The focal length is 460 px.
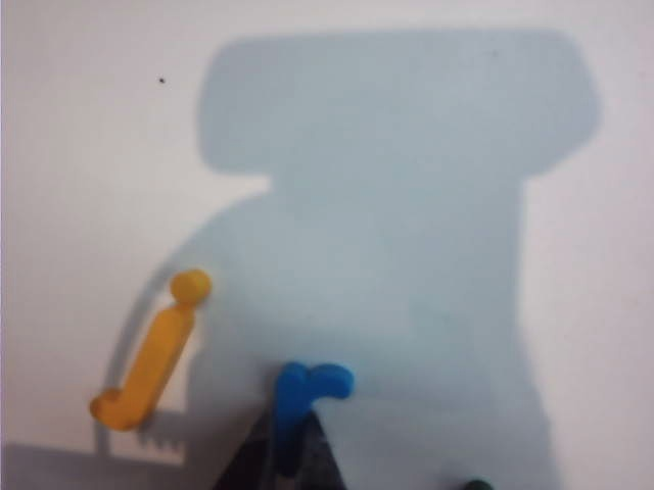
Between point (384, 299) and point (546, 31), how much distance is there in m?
0.056

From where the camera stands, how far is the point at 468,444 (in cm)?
9.0

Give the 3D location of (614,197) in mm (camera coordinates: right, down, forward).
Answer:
(50, -8, 83)

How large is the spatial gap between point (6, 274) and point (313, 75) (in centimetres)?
8.0

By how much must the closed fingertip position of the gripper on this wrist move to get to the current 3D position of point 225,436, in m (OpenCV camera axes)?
(-0.014, 0.003, 0.002)

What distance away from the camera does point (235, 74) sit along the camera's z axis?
0.299 feet

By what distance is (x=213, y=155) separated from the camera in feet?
0.306

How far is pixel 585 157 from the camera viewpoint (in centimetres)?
8.3

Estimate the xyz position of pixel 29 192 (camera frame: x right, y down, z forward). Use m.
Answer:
(-0.065, -0.011, 0.100)

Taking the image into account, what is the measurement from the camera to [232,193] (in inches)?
3.67

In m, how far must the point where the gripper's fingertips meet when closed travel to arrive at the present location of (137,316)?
0.039

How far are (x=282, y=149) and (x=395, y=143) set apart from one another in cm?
2.2

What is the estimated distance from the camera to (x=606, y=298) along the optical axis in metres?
0.084

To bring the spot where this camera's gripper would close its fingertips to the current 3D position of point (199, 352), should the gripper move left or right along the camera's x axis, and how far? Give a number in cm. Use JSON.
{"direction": "left", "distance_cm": 1.9}

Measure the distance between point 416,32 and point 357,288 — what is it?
49mm

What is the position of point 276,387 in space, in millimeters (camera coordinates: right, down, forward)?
(-11, 28, 92)

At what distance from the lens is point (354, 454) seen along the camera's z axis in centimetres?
9.4

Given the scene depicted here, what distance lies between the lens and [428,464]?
0.091 meters

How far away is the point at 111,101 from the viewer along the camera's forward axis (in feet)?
0.314

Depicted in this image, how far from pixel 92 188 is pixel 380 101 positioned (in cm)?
6.2

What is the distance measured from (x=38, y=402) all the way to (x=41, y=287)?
2.6 cm
